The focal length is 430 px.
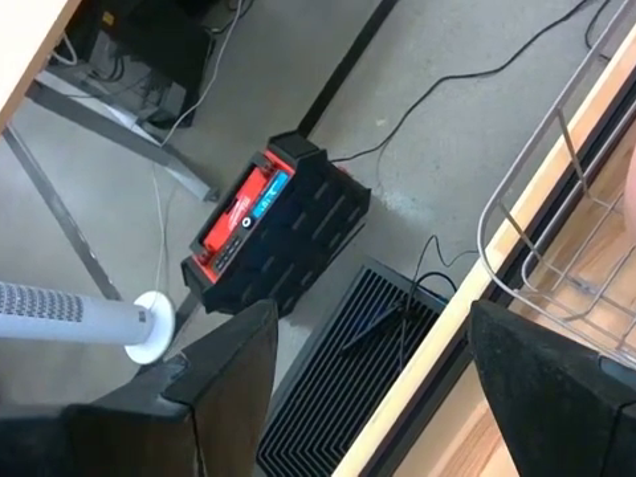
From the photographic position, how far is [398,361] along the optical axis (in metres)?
0.694

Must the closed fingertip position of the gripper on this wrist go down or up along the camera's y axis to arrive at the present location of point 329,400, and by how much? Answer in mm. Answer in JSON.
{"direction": "down", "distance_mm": 261}

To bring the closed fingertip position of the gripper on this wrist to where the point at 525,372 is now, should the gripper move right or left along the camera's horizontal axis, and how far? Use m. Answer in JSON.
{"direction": "right", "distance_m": 0.024}

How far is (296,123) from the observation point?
1.665 meters

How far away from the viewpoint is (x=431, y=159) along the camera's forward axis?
4.356 feet

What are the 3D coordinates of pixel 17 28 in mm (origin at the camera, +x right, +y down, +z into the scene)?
(-846, -593, 1243)

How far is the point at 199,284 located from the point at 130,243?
1000 mm

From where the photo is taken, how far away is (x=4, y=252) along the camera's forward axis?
259.9 cm

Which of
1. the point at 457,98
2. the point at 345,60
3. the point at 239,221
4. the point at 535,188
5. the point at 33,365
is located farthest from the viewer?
the point at 33,365

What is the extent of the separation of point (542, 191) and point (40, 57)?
1.294 metres

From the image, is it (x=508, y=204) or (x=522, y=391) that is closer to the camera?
(x=522, y=391)

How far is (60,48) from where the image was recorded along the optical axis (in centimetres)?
158.6

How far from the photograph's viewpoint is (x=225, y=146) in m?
1.836

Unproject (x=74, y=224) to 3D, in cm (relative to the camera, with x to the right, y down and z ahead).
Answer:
(-126.7, -7.2, 228.4)

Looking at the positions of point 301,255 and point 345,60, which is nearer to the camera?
point 301,255

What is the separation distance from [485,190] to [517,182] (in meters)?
0.087

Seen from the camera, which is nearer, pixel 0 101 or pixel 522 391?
pixel 522 391

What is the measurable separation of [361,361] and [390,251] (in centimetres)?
64.0

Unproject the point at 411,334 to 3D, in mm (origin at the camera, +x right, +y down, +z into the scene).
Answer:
(153, 157, 694)

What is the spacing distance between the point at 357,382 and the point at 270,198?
55.4 cm

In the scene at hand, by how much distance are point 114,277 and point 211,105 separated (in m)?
0.900

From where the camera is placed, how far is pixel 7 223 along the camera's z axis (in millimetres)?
2683

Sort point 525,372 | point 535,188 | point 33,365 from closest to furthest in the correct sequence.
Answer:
1. point 525,372
2. point 535,188
3. point 33,365

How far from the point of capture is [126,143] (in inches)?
67.97

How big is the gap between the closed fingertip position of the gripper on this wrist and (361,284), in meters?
0.662

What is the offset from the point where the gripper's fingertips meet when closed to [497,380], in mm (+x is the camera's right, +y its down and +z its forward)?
(23, 10, -20)

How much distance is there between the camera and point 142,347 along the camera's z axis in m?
1.728
